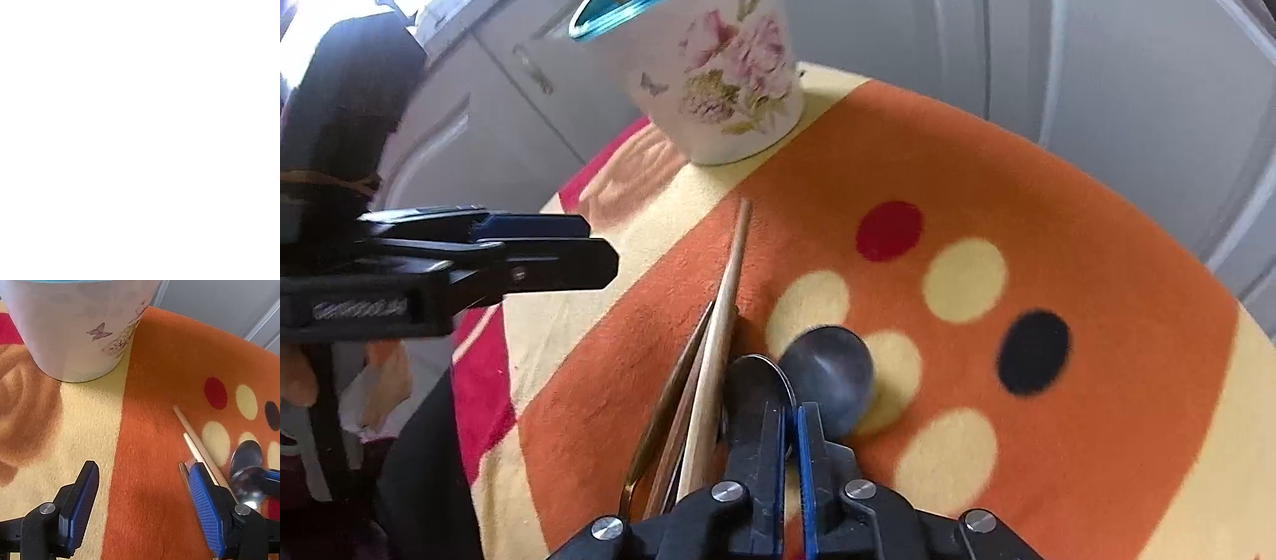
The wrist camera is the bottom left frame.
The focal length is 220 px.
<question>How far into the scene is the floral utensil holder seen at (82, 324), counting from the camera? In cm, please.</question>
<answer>10.9cm.</answer>
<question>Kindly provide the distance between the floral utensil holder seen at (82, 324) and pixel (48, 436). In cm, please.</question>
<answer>9.3cm.</answer>
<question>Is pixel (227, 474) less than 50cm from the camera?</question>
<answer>Yes.</answer>
